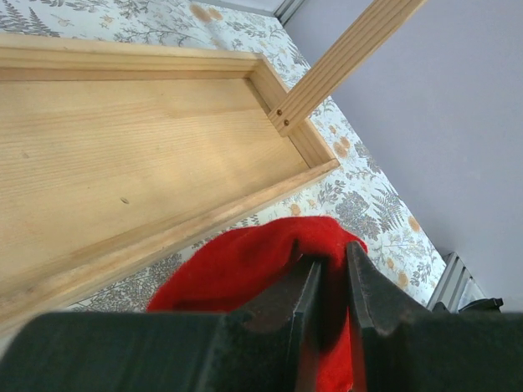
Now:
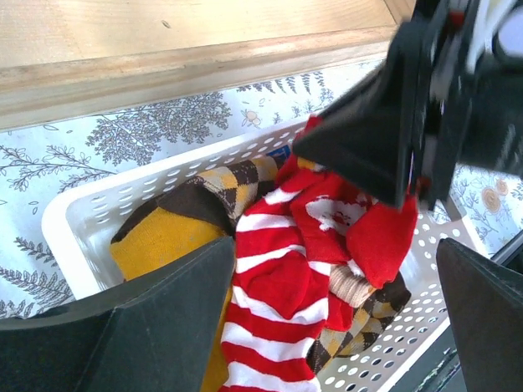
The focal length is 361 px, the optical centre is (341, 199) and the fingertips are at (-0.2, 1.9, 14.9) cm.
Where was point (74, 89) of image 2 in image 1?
[72, 292]
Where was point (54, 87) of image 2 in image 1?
[59, 297]
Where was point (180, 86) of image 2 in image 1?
[151, 261]
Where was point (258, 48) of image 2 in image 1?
[217, 216]
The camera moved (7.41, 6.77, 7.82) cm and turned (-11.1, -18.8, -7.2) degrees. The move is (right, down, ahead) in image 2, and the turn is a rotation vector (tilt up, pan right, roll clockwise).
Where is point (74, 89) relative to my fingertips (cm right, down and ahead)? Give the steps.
In image 1: (72, 292)
Lens distortion: small
Without the rotation = (72, 292) rotated by (11.1, 18.8, 7.2) degrees = (224, 189)
Disparity in x = 224 − 74 = 150 px
Pixels from centre = 224 − 341 = -117 px
Depth = (focal length × move right − pixels from centre × move ahead) ÷ disparity = (361 × 7.41 − (-117) × 7.82) ÷ 150 = (2675.01 − (-914.94)) ÷ 150 = 3589.95 ÷ 150 = 23.9 cm
Right of the camera ≈ -18.0 cm
Down from the camera ≈ -7.5 cm
From the fingertips = (right, down, depth) − fingertips = (-18.0, -7.5, 23.9) − (-0.2, 1.9, 14.9) = (-17.8, -9.4, 9.0) cm
Between the fingers? no
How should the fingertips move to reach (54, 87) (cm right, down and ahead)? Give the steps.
In image 1: (59, 297)
Lens distortion: small
Without the rotation = (59, 297) rotated by (11.1, 18.8, 7.2) degrees = (215, 192)
Disparity in x = 215 − 54 = 161 px
Pixels from centre = 215 − 341 = -126 px
Depth = (focal length × move right − pixels from centre × move ahead) ÷ disparity = (361 × 7.41 − (-126) × 7.82) ÷ 161 = (2675.01 − (-985.32)) ÷ 161 = 3660.33 ÷ 161 = 22.7 cm
Right of the camera ≈ -18.3 cm
Down from the camera ≈ -7.2 cm
From the fingertips = (right, down, depth) − fingertips = (-18.3, -7.2, 22.7) − (-0.2, 1.9, 14.9) = (-18.1, -9.1, 7.8) cm
Between the fingers? no
